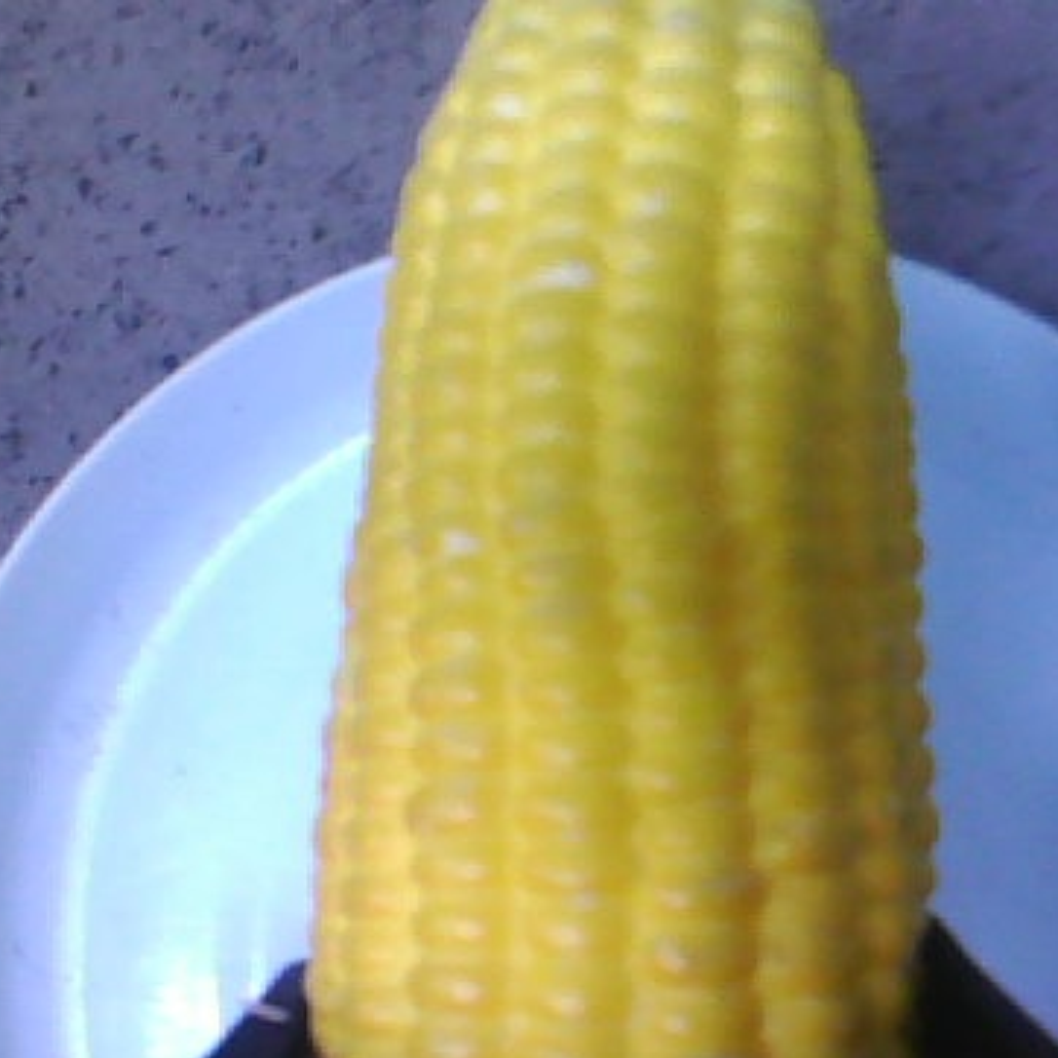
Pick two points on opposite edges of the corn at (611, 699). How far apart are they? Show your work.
True size ≈ 4.0 cm
Endpoints: (334, 699), (919, 699)
Size in pixels = 919 − 334 = 585 px
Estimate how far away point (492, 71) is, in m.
0.104
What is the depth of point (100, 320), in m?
0.208
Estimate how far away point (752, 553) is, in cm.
9.1
